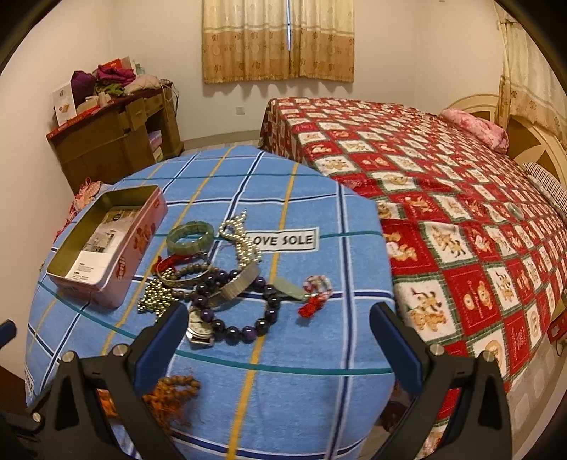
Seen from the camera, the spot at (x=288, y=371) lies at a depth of 15 cm.
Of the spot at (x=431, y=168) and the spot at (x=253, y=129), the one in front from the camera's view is the spot at (x=431, y=168).
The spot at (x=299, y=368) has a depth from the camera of 15 cm.
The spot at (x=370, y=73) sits 166 cm from the camera.
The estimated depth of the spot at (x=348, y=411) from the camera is 13 cm.
